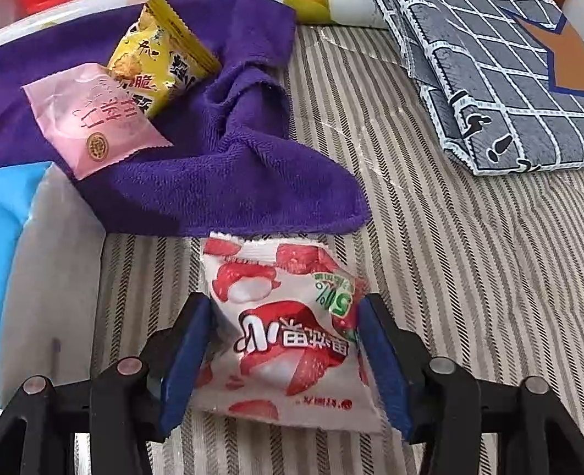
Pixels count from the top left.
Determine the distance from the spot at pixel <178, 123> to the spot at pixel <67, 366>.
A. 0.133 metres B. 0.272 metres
A.
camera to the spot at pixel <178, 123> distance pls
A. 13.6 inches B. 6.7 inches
B.
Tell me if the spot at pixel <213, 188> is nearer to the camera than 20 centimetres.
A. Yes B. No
A.
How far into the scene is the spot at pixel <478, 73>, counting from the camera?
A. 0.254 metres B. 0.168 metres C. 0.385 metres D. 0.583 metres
B.
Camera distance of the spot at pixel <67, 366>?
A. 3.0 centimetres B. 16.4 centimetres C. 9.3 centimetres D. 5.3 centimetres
C.
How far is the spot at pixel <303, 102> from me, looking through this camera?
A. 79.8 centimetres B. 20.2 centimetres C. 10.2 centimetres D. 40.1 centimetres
B.
